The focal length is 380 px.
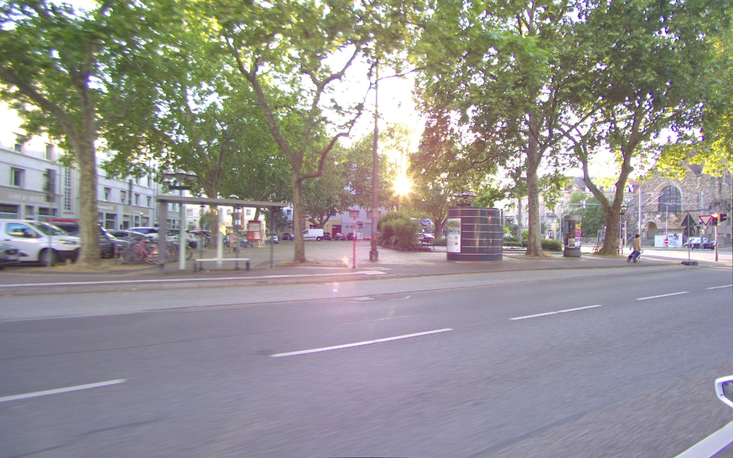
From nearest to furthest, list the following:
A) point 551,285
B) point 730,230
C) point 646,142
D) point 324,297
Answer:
point 324,297 → point 551,285 → point 646,142 → point 730,230

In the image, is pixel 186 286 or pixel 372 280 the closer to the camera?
pixel 186 286

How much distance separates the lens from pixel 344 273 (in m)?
13.5

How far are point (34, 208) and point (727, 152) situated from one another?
58.8m

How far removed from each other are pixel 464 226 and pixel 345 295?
35.9 ft

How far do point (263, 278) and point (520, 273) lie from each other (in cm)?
1025

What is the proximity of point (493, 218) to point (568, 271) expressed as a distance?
15.4ft

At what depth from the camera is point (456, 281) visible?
503 inches

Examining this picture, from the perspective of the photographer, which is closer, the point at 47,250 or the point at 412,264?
the point at 47,250

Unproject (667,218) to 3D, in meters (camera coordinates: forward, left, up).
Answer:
(74.92, -59.39, 2.65)

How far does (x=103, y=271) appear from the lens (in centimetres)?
1197

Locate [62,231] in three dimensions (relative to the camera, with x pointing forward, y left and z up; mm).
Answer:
(15157, 12392, 4)

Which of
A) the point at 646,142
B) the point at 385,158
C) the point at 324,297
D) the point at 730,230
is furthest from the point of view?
the point at 385,158

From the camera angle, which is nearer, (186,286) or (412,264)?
(186,286)

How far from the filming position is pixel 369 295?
10058 millimetres

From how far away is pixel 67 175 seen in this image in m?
41.1

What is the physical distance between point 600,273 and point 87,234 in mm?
20268

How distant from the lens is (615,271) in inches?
651

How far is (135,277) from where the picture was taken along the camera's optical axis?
11.0 metres

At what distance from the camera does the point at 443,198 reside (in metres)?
61.7

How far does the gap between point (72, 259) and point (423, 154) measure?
62.2 ft

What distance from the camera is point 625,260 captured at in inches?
835

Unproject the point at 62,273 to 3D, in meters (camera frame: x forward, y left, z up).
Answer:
(11.32, 9.23, -1.19)
